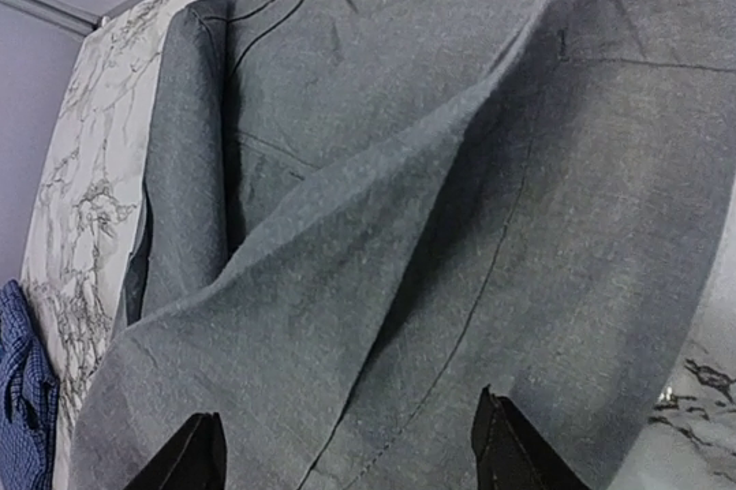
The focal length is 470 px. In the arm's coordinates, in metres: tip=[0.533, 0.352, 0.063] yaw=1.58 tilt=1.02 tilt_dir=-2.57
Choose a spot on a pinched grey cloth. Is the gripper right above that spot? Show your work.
Pinched grey cloth: pixel (428, 195)
Spot straight below the gripper: (429, 417)
Offset right in the picture ≈ 0.010 m
Offset up in the picture ≈ 0.061 m
Picture right, in the arm's axes = (cos(yaw), sin(yaw)) = (cos(1.58), sin(1.58)) = (-0.009, 1.000)
Picture up, in the arm's axes = (-sin(yaw), cos(yaw)) = (-1.000, -0.009)
Move = offset right × picture right + offset up × picture up = 0.010 × (-0.009, 1.000) + 0.061 × (-1.000, -0.009) = (-0.061, 0.009) m
New position = tip + move = (0.533, 0.352) + (-0.061, 0.009) = (0.472, 0.361) m
Length of the move = √((-0.061)² + 0.009²) = 0.062 m
Lined up (within 0.02 m)? 0.062 ≥ 0.02, so no
